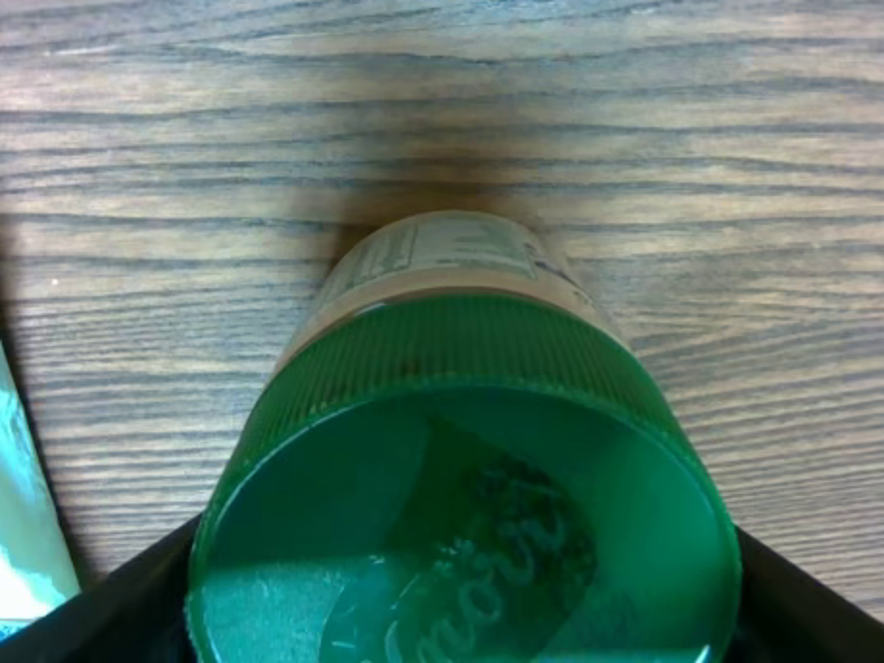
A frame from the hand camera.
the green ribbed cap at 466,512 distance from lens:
7.2 centimeters
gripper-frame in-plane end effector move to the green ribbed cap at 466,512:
left by 0.0 centimeters, then up by 2.1 centimeters
